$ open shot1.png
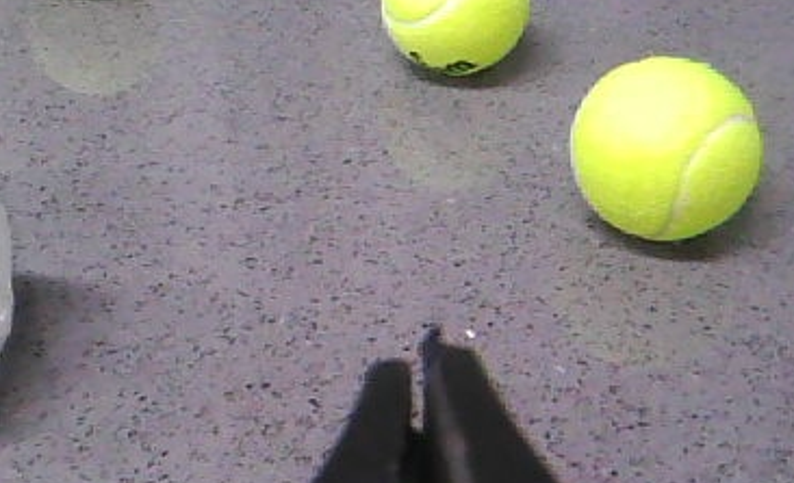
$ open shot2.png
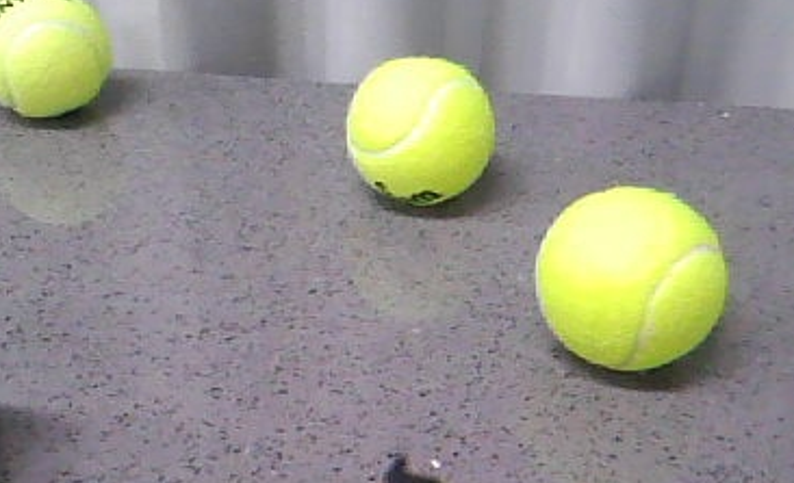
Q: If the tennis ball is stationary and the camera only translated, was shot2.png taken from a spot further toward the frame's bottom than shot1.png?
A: No.
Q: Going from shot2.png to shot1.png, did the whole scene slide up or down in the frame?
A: Up.
